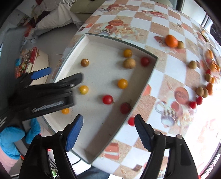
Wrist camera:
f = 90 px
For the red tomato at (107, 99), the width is 2 cm.
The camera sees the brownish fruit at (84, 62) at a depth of 20 cm.
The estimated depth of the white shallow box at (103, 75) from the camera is 20 cm.
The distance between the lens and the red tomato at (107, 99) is 17 cm.
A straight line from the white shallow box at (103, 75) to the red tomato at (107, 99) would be 6 cm long.
